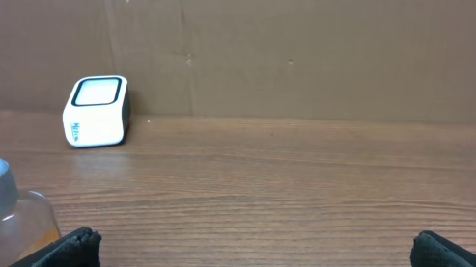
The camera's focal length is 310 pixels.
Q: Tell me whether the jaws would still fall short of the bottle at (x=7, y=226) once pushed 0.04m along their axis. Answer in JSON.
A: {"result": true}
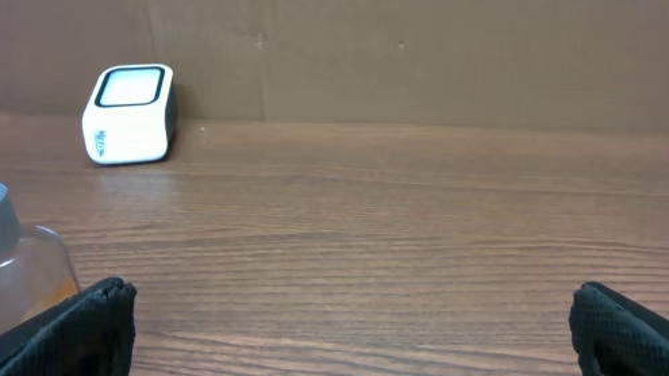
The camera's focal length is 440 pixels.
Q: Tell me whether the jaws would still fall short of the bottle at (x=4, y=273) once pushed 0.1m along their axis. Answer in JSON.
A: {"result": false}
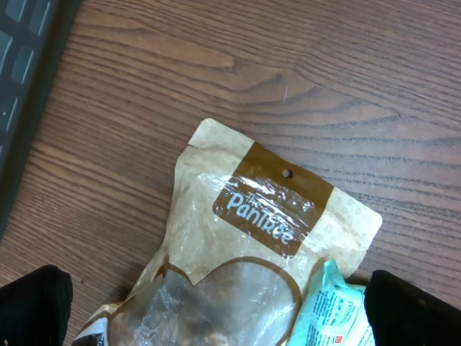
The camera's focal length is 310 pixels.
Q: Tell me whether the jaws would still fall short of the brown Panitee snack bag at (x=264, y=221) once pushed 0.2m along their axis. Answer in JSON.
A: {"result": false}
